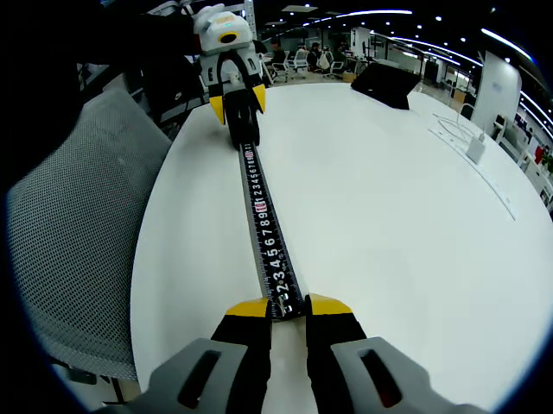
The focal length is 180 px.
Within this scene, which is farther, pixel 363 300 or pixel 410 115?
pixel 410 115

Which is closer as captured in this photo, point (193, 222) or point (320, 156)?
point (193, 222)

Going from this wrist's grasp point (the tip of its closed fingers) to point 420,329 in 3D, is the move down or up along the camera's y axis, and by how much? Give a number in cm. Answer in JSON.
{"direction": "down", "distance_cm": 3.3}

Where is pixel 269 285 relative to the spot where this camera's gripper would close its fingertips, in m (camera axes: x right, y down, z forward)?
(-0.015, -0.008, 0.000)

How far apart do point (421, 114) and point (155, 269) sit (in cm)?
68.9

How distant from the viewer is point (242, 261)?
0.492ft

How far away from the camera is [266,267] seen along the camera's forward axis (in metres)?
0.134

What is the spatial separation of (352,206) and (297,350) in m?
0.142

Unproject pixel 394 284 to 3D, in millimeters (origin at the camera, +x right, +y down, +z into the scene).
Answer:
(90, 59, 123)

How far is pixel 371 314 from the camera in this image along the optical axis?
0.364 ft

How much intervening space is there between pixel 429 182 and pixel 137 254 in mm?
383

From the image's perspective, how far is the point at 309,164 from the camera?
0.227 metres

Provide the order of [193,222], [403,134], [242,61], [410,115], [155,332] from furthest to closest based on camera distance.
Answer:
[410,115] > [403,134] > [242,61] > [193,222] > [155,332]

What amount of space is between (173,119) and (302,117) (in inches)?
38.95

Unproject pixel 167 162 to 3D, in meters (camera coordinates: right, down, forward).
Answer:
(-0.216, -0.091, 0.279)

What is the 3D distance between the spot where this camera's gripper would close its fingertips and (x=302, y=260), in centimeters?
3.2

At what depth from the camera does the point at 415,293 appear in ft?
0.372

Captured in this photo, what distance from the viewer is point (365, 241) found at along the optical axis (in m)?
0.152

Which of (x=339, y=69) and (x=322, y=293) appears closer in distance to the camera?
(x=322, y=293)

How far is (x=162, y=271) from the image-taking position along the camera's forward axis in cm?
14.6

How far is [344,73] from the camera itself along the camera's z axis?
132.91 inches

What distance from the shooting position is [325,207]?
180 mm

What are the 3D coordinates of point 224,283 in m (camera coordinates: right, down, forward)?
(-0.050, 0.059, 0.138)

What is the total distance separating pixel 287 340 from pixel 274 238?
0.082 metres

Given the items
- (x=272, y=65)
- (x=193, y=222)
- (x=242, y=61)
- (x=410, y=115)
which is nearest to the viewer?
(x=193, y=222)

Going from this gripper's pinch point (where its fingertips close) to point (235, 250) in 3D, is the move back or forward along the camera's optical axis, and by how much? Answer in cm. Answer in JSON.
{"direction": "forward", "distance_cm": 3.2}

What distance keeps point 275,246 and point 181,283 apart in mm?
94
